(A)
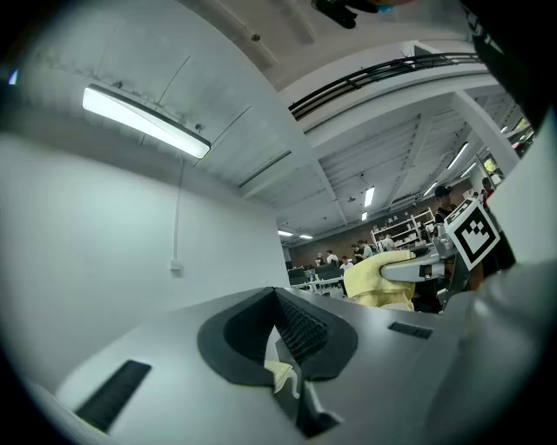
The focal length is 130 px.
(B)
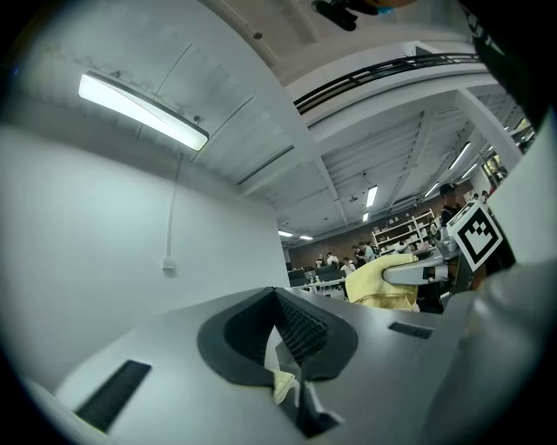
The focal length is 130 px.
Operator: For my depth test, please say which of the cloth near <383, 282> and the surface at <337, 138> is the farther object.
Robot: the surface at <337, 138>
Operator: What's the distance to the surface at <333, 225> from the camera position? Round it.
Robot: 4.9m
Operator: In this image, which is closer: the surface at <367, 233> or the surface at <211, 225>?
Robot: the surface at <211, 225>
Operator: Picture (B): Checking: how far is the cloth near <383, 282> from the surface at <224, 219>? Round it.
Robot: 1.6m
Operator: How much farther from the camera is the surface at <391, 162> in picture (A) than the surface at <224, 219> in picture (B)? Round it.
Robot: 0.5m
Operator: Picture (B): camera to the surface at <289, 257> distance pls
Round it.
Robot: 5.4m
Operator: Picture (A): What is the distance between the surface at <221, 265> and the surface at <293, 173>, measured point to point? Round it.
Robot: 1.7m
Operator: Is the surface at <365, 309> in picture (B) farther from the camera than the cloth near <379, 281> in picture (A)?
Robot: no
